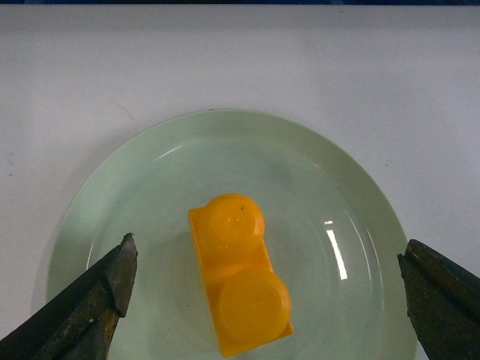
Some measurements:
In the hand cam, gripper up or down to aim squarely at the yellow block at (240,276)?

down

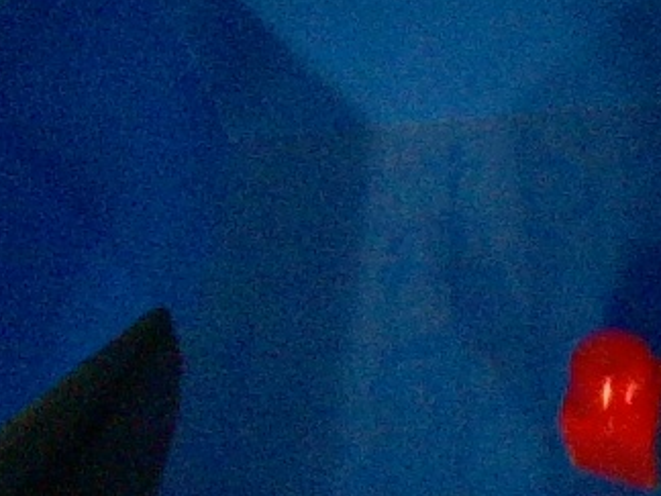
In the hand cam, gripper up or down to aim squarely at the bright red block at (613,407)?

down

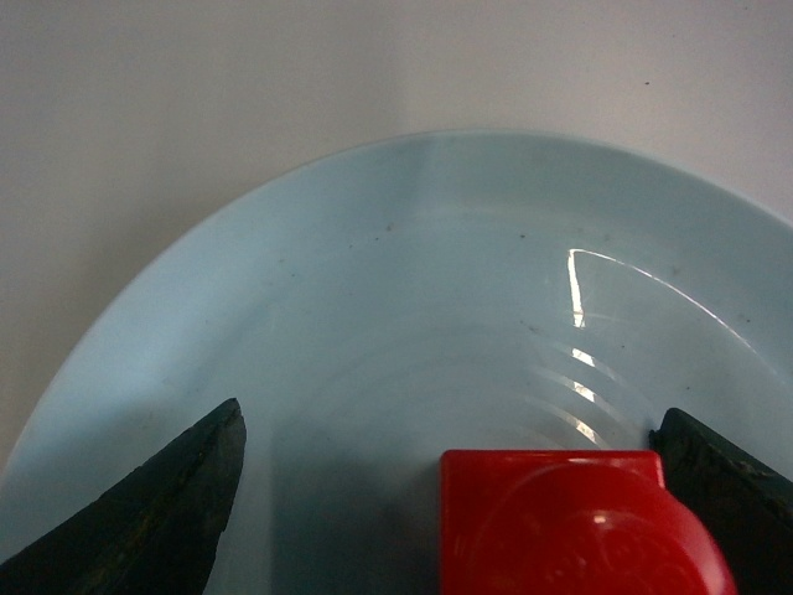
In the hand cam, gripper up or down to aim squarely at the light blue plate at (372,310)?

up

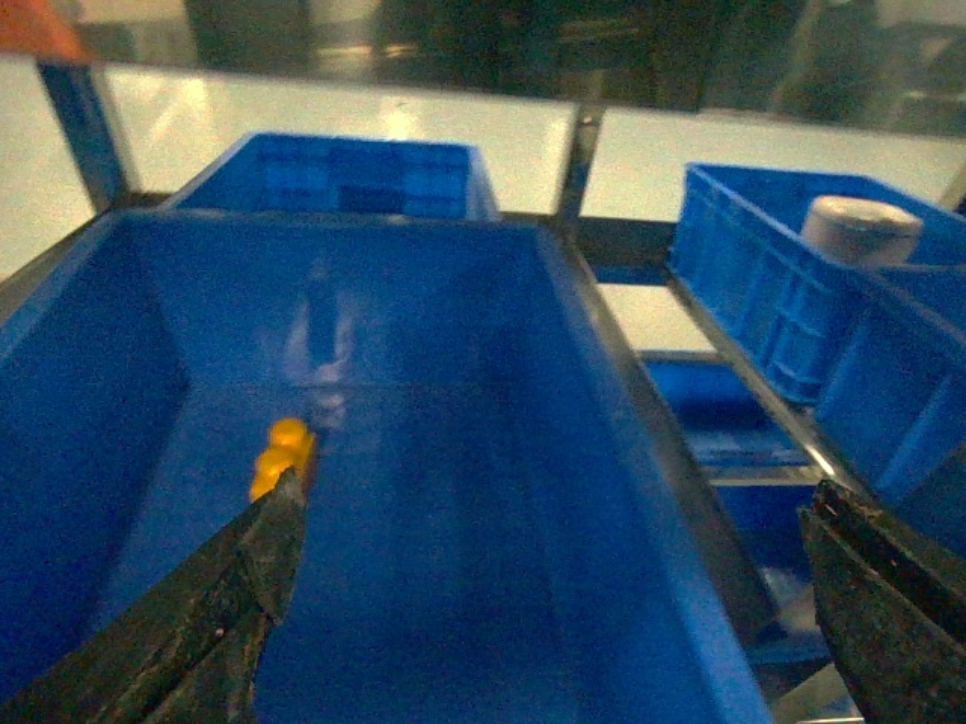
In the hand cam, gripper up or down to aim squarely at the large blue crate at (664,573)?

down

